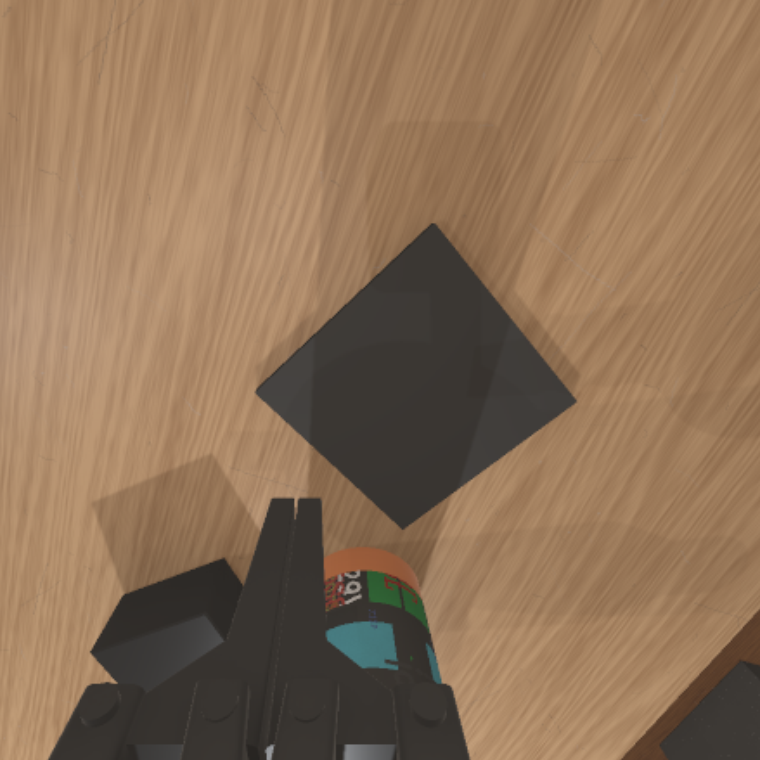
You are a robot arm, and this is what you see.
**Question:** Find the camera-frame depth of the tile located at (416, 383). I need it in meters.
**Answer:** 0.169

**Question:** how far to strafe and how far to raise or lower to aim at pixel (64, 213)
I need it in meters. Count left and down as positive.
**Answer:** (0.086, -0.065)

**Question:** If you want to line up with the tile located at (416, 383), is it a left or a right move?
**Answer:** right

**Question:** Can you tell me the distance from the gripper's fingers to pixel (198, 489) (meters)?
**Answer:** 0.106

